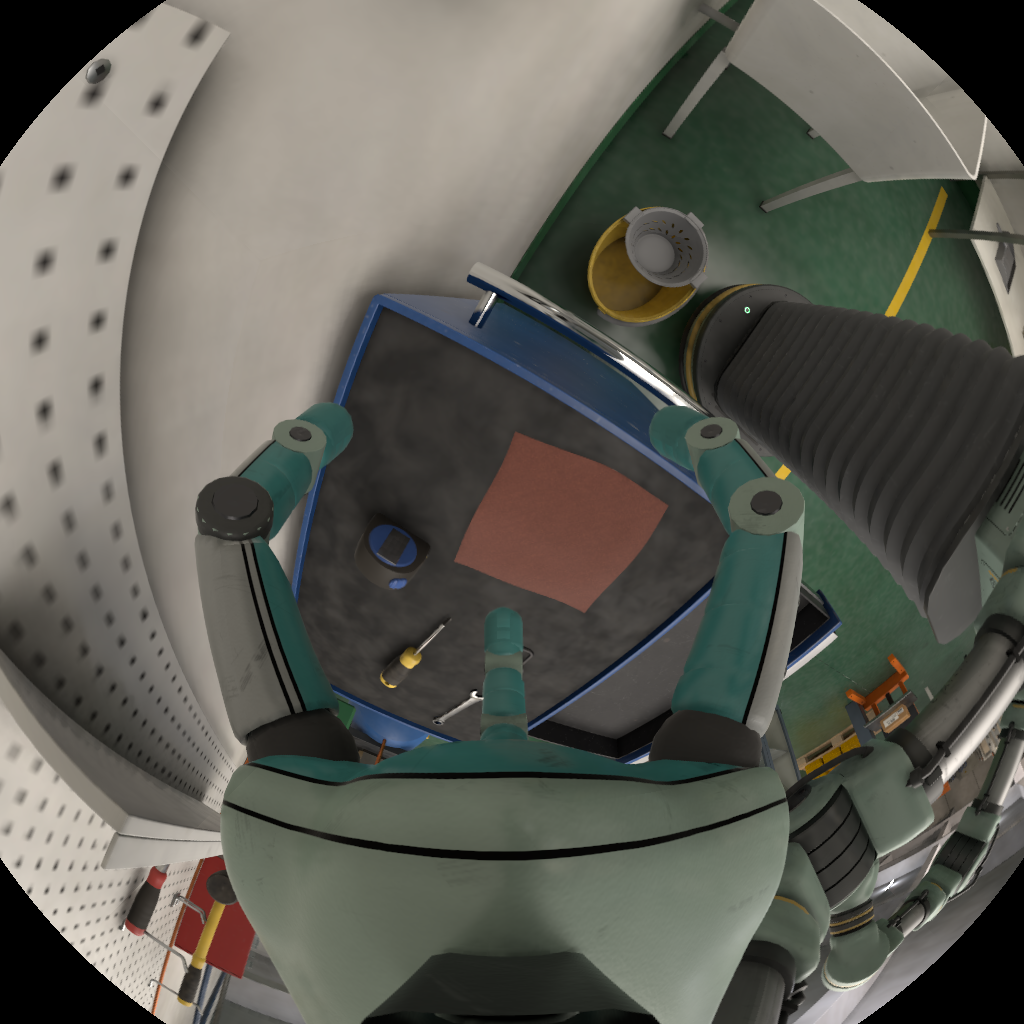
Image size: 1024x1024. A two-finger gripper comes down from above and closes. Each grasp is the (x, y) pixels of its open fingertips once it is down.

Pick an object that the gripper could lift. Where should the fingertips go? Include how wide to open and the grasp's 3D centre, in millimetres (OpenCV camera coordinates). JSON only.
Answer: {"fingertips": [[353, 537], [423, 576]], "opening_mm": 86, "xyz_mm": [-130, 48, 374]}

